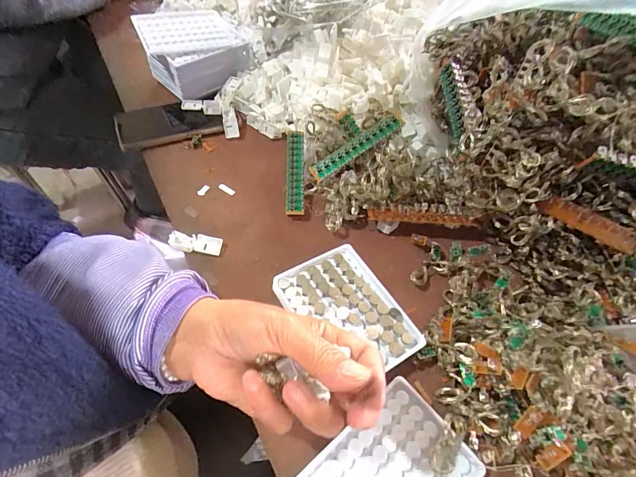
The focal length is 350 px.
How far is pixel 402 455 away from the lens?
0.919ft

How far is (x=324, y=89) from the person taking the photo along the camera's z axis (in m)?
0.49

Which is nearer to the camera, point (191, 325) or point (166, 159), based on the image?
point (191, 325)

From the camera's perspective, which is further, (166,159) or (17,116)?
(17,116)

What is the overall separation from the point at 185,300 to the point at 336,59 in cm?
41.6

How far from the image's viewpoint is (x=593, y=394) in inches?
10.75

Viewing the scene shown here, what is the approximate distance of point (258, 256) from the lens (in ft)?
1.24

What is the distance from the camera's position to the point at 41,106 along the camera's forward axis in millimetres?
724

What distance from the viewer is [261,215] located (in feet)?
1.38

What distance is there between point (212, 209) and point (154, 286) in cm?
18.5

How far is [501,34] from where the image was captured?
1.502 feet

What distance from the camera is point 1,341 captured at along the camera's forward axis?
0.18 m

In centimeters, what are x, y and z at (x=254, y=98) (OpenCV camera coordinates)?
(-9.8, -21.6, 53.3)

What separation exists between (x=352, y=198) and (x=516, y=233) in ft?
0.62

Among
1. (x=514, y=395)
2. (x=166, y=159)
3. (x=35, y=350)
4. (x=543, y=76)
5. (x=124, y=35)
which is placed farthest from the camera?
(x=124, y=35)

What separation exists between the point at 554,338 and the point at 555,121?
0.741ft

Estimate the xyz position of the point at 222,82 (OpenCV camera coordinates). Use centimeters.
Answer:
(-15.2, -24.9, 55.1)

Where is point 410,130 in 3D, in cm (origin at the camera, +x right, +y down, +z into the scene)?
(13.5, -15.7, 50.0)

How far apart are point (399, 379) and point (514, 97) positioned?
11.99 inches

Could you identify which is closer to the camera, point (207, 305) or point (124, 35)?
point (207, 305)

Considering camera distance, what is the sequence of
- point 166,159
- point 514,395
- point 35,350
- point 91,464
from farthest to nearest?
point 166,159 → point 514,395 → point 91,464 → point 35,350

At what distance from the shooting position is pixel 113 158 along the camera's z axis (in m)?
0.80

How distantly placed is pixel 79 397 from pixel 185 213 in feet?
0.80
